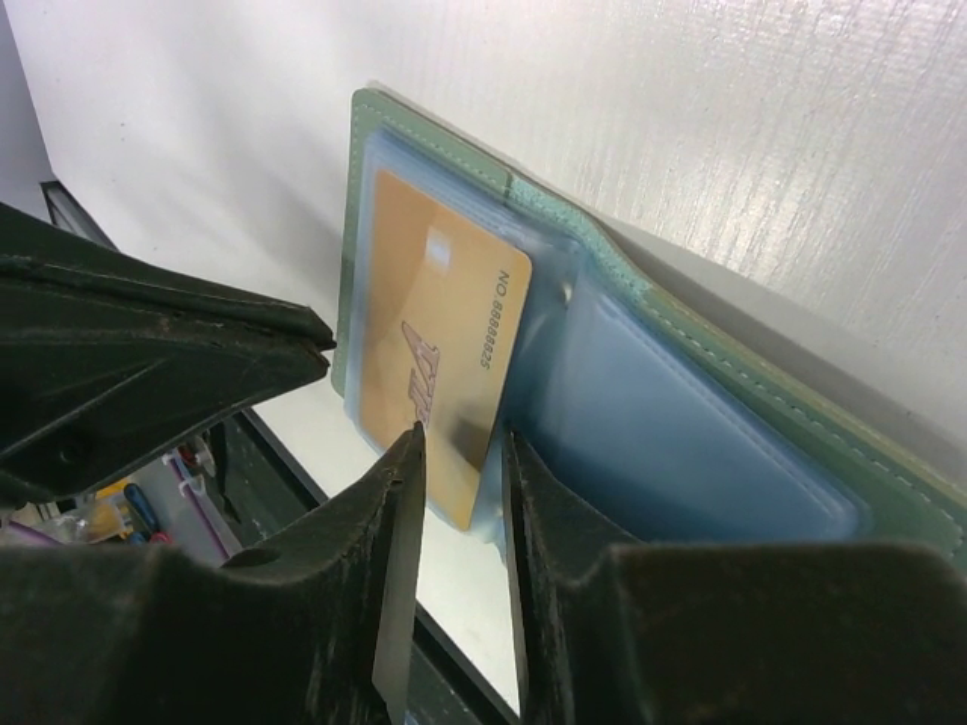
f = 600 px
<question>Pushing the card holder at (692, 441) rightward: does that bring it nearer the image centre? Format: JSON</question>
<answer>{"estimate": "no"}</answer>
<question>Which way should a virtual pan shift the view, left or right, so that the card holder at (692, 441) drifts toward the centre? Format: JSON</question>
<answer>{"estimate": "right"}</answer>
